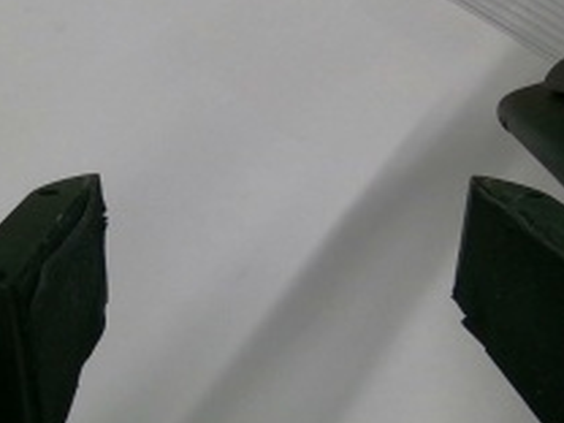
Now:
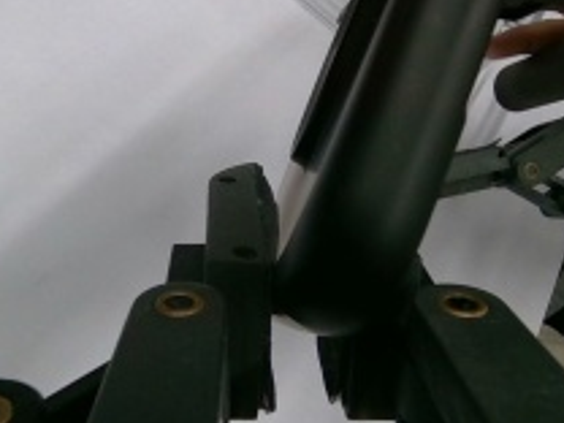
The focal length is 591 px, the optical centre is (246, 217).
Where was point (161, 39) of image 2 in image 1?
[327, 53]
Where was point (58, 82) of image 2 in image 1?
[240, 100]
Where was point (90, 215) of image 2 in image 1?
[280, 215]
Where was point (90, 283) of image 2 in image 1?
[285, 276]
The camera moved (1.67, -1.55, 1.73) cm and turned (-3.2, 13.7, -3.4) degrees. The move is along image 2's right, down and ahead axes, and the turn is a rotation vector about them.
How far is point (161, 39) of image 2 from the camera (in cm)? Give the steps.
Same point in image 1: (327, 53)
Lens distortion: small
Without the rotation = (327, 53) rotated by (3.2, -13.7, 3.4) degrees = (196, 19)
Shift in x = 196 - 161 = 35 px
Pixels from centre = 196 - 246 = -50 px
Depth = (focal length × move right - pixels from centre × move ahead) / shift = (591 × 1.67 - (-50) × 1.73) / 35 = (986.97 - (-86.5)) / 35 = 1073.47 / 35 = 30.7 cm
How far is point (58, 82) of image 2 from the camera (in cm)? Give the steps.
Same point in image 1: (240, 100)
Lens distortion: small
Without the rotation = (240, 100) rotated by (3.2, -13.7, 3.4) degrees = (103, 57)
Shift in x = 103 - 58 = 45 px
Pixels from centre = 103 - 246 = -143 px
Depth = (focal length × move right - pixels from centre × move ahead) / shift = (591 × 1.67 - (-143) × 1.73) / 45 = (986.97 - (-247.39)) / 45 = 1234.36 / 45 = 27.4 cm
